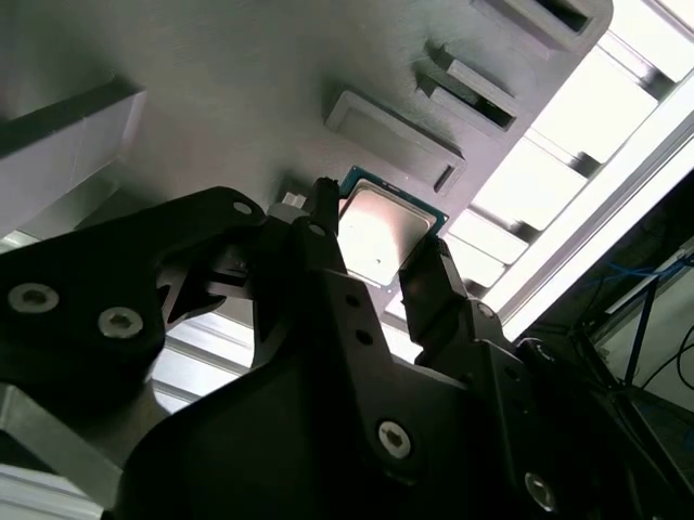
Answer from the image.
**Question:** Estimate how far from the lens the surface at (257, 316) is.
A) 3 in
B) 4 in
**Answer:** B

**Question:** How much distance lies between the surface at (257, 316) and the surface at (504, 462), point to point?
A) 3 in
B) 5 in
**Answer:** A

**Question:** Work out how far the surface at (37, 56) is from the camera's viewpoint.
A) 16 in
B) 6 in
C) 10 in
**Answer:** B

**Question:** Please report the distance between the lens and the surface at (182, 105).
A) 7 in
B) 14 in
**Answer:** A

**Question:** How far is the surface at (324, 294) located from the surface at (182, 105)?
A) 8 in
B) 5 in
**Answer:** B

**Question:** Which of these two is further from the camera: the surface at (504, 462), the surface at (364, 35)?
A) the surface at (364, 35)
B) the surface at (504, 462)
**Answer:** A

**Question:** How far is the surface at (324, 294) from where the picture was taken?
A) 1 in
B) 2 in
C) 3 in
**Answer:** C

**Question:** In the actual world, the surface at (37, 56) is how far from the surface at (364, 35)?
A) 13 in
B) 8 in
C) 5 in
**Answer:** C

